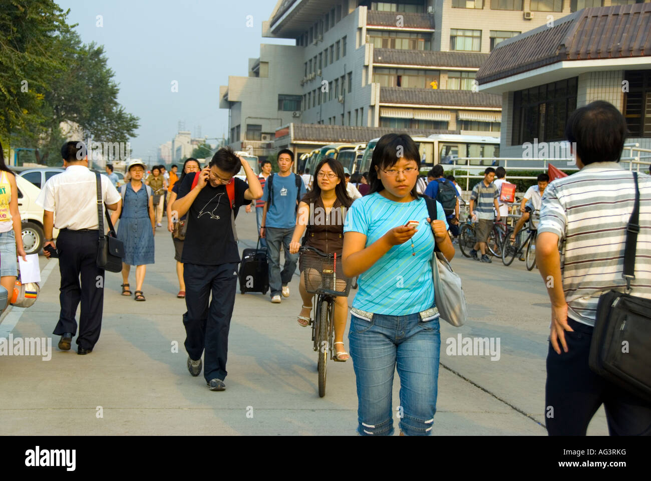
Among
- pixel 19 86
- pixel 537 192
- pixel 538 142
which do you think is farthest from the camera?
pixel 538 142

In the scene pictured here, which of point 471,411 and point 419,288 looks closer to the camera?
point 419,288

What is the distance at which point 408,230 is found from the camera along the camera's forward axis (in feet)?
10.5

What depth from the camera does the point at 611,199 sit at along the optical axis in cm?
317

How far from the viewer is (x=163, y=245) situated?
18.5 metres

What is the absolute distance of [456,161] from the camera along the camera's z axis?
2952 cm

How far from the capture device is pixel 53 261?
48.9ft

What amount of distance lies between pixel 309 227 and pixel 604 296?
4.57 m

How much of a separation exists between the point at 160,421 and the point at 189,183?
202cm

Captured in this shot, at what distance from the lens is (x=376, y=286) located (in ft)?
11.9

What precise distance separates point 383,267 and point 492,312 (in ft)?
22.3

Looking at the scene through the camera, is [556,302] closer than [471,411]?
Yes

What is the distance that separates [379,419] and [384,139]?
51.6 inches

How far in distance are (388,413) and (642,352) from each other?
121cm

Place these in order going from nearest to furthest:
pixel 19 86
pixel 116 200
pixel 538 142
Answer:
pixel 116 200 → pixel 19 86 → pixel 538 142

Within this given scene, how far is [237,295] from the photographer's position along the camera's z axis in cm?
1120

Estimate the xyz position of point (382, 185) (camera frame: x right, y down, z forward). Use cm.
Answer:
(27, -27, 376)

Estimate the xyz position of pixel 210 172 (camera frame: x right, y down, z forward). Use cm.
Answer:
(-90, -53, 608)

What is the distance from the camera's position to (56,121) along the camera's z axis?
2320 inches

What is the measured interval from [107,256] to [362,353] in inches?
168

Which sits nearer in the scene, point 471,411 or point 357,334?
point 357,334

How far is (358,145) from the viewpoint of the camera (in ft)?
106
